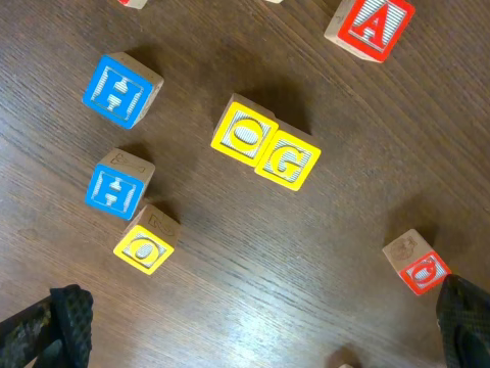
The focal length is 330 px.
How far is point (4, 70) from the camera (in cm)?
20.3
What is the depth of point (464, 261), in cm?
27.3
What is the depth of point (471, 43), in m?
0.206
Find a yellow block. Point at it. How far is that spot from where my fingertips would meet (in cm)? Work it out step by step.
Where the fingertips would meet: pixel (250, 302), depth: about 9.5 cm
Yellow block: pixel (289, 158), depth: about 20.1 cm
Ahead = object depth - fingertip depth = 20.1 - 9.5 = 10.6 cm
Right of the fingertips: about 2.2 cm
Down from the fingertips: about -4.9 cm
Distance = sqrt(ahead^2 + right^2 + down^2) = sqrt(10.6^2 + 2.2^2 + (-4.9)^2) = 11.9 cm
